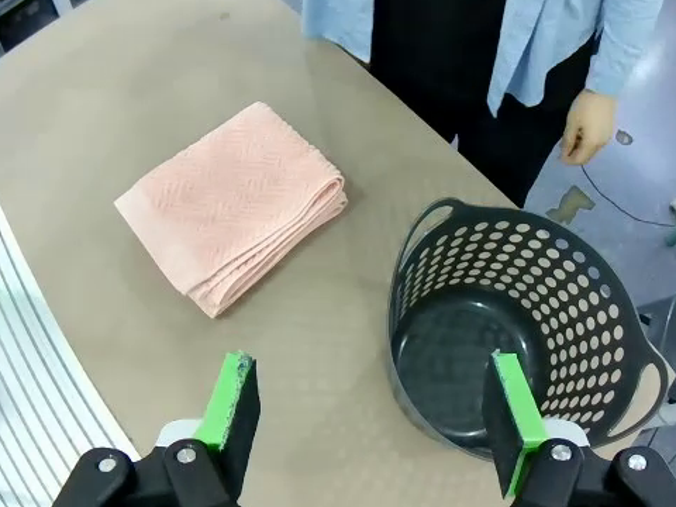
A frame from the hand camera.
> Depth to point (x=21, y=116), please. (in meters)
Its depth is about 0.740 m.
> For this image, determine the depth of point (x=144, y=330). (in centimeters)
The depth is 61.4 cm.
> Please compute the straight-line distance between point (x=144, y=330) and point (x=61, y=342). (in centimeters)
Straight line: 25.6 cm.
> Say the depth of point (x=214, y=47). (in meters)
Its depth is about 0.794 m.
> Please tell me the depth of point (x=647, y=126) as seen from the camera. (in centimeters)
The depth is 185.1 cm.
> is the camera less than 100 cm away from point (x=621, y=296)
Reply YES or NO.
YES
